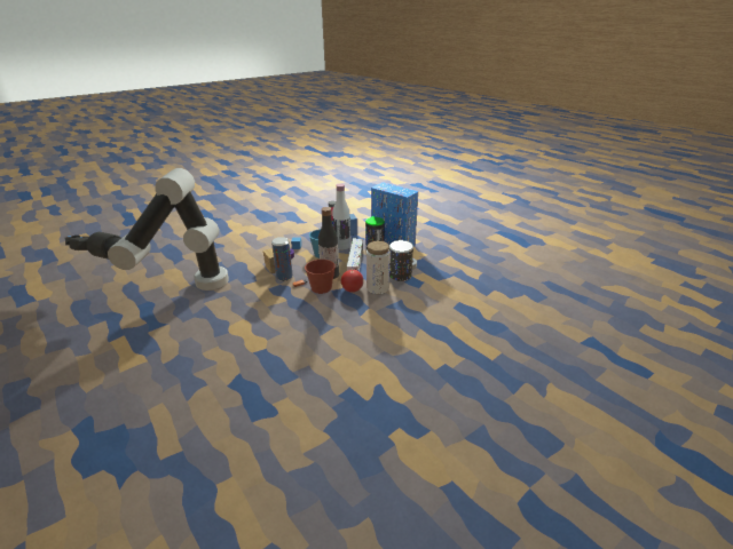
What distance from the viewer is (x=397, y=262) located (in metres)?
1.330

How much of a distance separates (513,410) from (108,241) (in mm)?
1142

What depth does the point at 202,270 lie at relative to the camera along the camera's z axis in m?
1.318

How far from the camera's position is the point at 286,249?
1.323 m

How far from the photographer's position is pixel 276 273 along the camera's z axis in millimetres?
1368

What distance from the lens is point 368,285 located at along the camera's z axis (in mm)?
1304

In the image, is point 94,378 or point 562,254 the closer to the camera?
point 94,378

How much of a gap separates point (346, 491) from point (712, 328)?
1.063 m

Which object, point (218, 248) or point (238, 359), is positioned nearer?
point (238, 359)

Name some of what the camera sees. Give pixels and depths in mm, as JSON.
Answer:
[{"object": "jar", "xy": [378, 268], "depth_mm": 1252}, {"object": "box", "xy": [395, 212], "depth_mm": 1474}, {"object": "cup", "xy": [320, 280], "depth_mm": 1277}, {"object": "can", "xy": [401, 261], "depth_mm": 1325}]

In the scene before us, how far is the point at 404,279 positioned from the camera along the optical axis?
4.470 ft

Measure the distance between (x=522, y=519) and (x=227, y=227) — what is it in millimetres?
1418

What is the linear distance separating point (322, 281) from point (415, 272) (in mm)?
319

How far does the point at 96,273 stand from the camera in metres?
1.422

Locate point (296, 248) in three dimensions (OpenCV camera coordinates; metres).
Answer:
(-0.253, -0.093, 1.554)

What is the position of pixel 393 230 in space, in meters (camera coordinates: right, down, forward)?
(0.094, -0.154, 1.515)

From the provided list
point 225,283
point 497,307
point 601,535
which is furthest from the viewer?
point 225,283

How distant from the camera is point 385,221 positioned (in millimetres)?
1521
